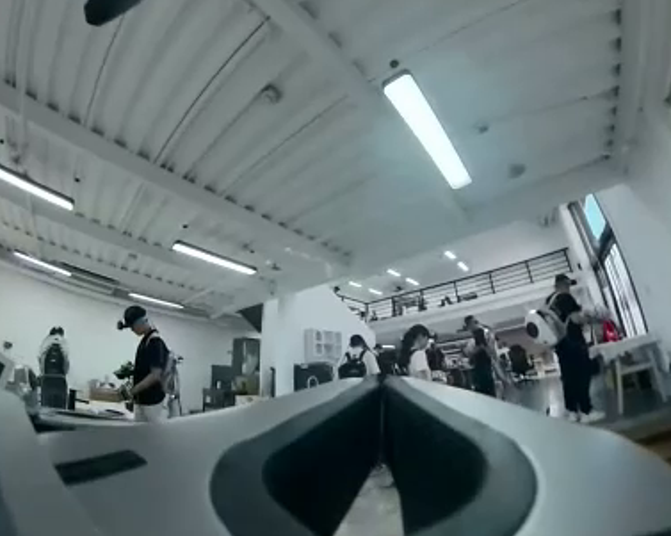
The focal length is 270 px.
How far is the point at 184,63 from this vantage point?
4.637 feet

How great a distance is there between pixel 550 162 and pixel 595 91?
2.948 feet

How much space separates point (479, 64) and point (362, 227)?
2260 mm

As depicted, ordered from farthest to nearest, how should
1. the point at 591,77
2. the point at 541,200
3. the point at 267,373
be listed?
the point at 267,373 > the point at 541,200 > the point at 591,77

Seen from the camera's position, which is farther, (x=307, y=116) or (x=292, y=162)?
(x=292, y=162)

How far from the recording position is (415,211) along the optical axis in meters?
3.017

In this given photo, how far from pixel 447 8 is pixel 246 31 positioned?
1.178 meters

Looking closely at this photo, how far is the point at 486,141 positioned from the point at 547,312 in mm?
1809

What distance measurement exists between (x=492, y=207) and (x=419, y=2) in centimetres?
235.3

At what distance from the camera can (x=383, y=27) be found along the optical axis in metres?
1.216

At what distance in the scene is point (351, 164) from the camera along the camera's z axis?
92.06 inches

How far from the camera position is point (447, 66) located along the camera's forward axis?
140.3cm

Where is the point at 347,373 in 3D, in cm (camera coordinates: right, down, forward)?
(12.0, 118.1, 295.7)

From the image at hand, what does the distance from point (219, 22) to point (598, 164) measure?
364.0 centimetres

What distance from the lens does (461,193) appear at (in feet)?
8.763

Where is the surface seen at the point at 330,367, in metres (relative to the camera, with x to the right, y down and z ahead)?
(-0.118, 1.736, 4.622)

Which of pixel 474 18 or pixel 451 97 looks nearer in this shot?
pixel 474 18

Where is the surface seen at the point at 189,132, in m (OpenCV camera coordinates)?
(-1.213, -1.062, 1.956)

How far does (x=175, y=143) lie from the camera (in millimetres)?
2053

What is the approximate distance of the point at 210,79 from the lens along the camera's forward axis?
154.6 cm

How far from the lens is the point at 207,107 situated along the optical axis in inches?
68.94

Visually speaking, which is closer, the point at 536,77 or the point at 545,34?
the point at 545,34

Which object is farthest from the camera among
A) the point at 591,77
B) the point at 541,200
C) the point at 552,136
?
the point at 541,200
